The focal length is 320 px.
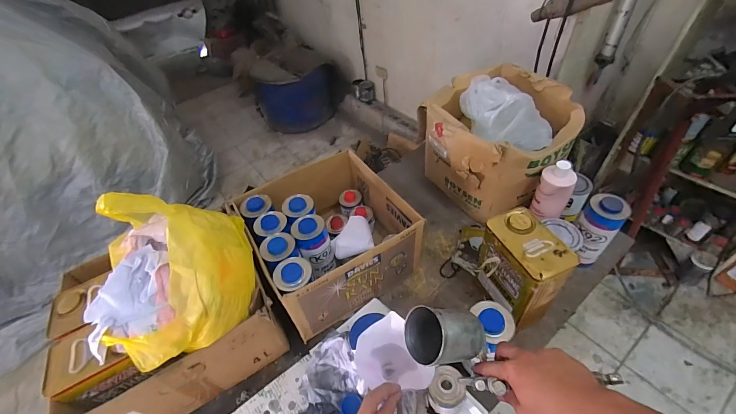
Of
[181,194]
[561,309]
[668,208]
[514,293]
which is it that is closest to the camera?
[514,293]

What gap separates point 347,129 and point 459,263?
6.721 feet

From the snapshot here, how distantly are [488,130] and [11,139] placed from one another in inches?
76.58

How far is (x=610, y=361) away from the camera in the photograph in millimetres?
1341

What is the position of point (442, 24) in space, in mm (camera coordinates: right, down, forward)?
(408, -994, 1765)

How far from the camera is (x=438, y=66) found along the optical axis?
193.1 cm

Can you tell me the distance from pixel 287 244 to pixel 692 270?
6.199 feet

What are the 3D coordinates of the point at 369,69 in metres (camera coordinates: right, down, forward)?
(0.014, -1.012, 2.377)

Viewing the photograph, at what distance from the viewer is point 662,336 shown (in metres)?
1.409

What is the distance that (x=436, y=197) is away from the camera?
1.114 m

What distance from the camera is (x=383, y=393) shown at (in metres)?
0.434

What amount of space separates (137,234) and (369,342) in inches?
19.28

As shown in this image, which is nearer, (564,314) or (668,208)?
(564,314)

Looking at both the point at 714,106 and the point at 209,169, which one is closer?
the point at 714,106

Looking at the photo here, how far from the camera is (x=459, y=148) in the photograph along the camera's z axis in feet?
2.920

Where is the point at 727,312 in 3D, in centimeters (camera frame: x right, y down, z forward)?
(163.4, 48.2, 147.3)

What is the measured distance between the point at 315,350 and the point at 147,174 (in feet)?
5.169

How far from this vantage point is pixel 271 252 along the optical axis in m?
0.747

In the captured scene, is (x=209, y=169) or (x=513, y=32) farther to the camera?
(x=209, y=169)

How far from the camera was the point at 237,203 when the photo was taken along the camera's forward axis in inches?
34.00

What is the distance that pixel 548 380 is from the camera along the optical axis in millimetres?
373

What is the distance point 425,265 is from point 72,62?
5.684 ft

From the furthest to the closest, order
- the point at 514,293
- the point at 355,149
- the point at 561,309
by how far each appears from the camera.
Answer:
the point at 355,149
the point at 561,309
the point at 514,293
